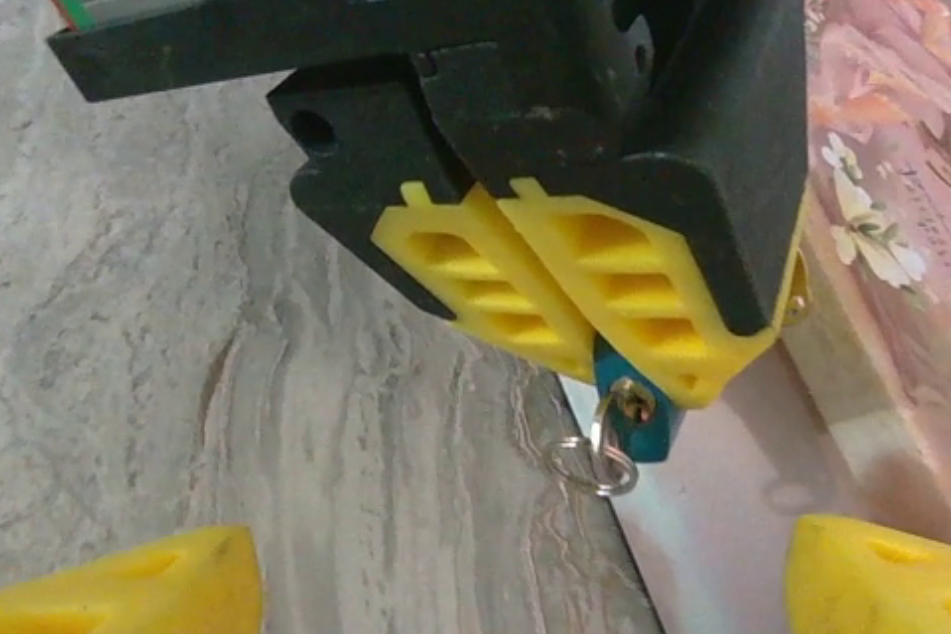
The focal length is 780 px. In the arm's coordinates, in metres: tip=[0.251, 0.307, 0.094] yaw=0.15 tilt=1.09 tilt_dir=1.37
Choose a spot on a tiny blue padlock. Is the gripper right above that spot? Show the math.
Tiny blue padlock: pixel (644, 422)
Spot straight below the gripper: (303, 628)
Gap right in the image ≈ 0.030 m
Gap up in the image ≈ 0.026 m
Image right, in the arm's axes = (cos(yaw), sin(yaw)) = (cos(0.15), sin(0.15)) = (0.989, 0.149)
Image up, in the arm's axes = (-sin(yaw), cos(yaw)) = (-0.149, 0.989)
Move = gap right × image right + gap up × image up = 0.030 × (0.989, 0.149) + 0.026 × (-0.149, 0.989) = (0.026, 0.030) m
New position = tip + move = (0.251, 0.307) + (0.026, 0.030) = (0.277, 0.337) m
Distance to move = √(0.026² + 0.030²) = 0.040 m
Lined up (within 0.02 m)? 0.040 ≥ 0.02, so no
